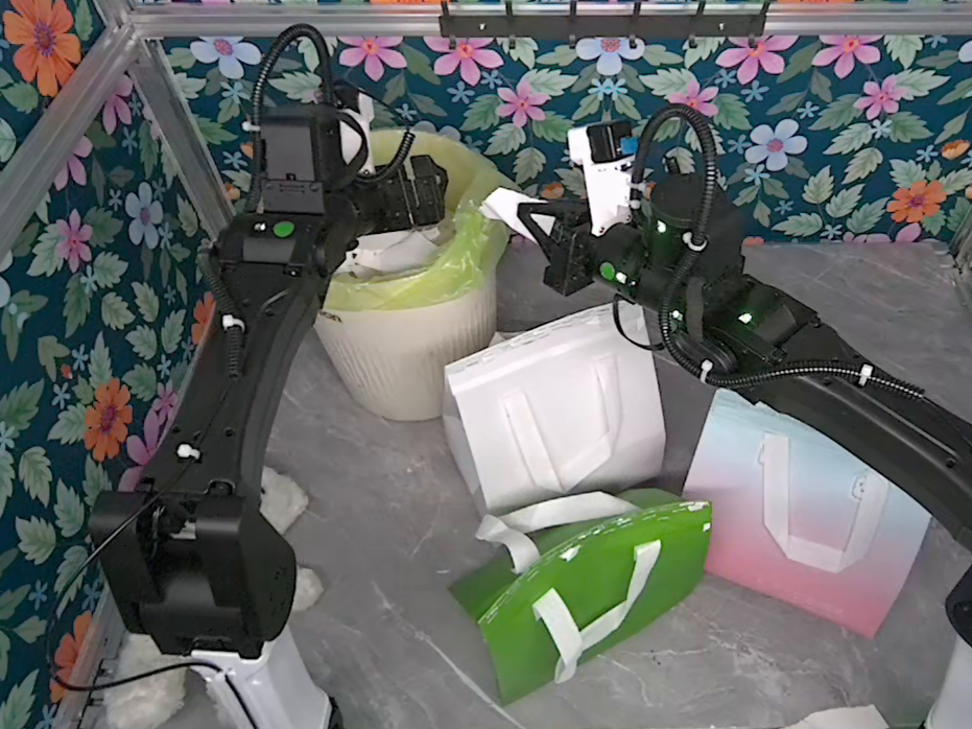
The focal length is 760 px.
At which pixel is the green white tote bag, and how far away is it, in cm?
(570, 580), 68.3 cm
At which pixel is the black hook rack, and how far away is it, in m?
(450, 26), 0.935 m
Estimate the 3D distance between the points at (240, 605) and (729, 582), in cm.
54.7
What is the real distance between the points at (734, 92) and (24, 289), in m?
0.88
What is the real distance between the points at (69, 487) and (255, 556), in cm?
55.3
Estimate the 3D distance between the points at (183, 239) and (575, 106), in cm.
61.4
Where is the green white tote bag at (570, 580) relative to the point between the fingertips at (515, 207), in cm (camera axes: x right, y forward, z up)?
5.2, -3.9, -33.9
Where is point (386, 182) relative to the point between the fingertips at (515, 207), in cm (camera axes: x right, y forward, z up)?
-12.2, 0.2, 2.4
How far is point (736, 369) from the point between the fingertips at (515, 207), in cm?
26.9
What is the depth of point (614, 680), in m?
0.82
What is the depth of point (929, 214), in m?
1.22
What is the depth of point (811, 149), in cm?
113.2
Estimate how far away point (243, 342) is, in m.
0.52
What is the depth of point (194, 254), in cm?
117.3
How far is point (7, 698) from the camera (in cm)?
78.1
